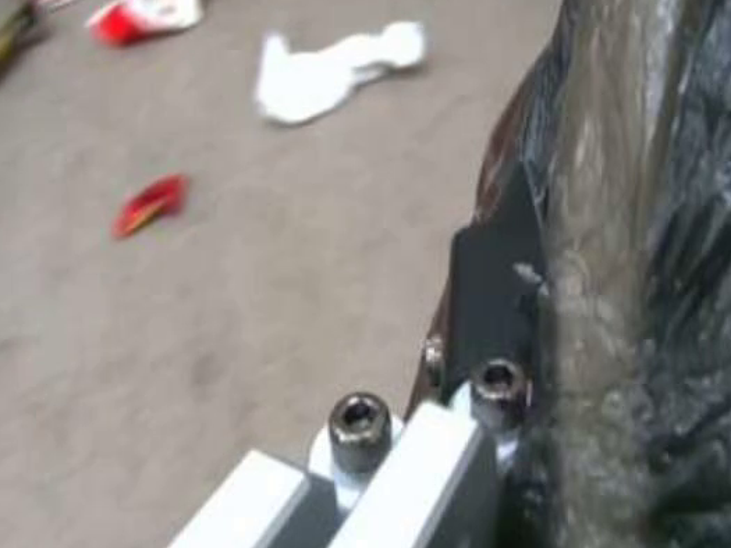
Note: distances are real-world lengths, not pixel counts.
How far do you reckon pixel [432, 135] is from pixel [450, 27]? About 173 mm.
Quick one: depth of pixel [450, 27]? About 830 mm.
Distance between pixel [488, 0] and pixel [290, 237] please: About 380 mm.
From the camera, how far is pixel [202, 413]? About 561 mm.
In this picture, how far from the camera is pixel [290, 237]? About 661 mm.
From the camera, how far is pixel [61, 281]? About 682 mm.
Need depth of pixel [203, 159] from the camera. About 754 mm.
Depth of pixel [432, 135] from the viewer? About 712 mm.
